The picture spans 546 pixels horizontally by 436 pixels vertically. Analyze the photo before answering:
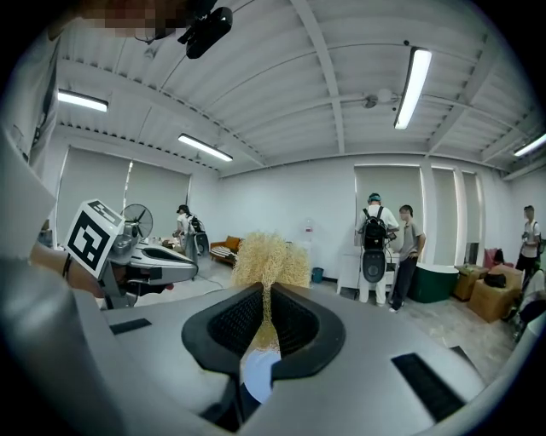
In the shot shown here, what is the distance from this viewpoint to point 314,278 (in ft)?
7.668

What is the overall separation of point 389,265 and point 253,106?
3046mm

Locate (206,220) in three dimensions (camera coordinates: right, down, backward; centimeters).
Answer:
(-195.7, 5.0, -357.1)

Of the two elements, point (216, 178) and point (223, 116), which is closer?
point (223, 116)

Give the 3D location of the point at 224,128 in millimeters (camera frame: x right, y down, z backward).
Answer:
(-796, -1532, -1830)

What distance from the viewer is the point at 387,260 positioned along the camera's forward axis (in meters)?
1.528

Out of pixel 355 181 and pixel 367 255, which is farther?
pixel 355 181

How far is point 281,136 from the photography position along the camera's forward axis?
6.890 feet

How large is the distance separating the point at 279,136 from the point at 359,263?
2535 mm

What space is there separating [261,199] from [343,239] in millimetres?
2042

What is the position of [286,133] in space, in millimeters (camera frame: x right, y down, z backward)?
(240, -1497, -1993)

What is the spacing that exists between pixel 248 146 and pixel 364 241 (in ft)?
8.647

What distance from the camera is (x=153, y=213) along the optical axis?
241.8cm

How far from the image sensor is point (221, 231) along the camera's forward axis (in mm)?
3737

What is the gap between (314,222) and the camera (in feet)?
8.352

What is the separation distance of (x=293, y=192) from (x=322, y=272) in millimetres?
1758

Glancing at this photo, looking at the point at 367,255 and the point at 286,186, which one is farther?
the point at 286,186

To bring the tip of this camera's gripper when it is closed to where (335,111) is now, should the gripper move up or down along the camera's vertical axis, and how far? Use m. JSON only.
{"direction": "up", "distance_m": 1.413}

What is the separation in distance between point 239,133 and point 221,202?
2281mm

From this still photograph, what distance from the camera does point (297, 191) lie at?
2.742 metres

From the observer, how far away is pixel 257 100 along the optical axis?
1.303 m

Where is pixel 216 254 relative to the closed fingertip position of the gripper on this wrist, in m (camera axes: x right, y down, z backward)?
(-1.358, 0.799, -2.841)

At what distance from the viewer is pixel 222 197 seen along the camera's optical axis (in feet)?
12.478

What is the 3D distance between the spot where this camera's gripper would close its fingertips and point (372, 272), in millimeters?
1946

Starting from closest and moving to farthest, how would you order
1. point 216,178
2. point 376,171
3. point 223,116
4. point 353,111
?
1. point 353,111
2. point 223,116
3. point 376,171
4. point 216,178

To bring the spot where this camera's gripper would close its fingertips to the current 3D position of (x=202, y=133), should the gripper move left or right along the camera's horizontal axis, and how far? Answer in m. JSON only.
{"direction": "left", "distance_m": 1.096}

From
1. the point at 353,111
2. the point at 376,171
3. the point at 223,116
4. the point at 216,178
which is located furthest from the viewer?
the point at 216,178
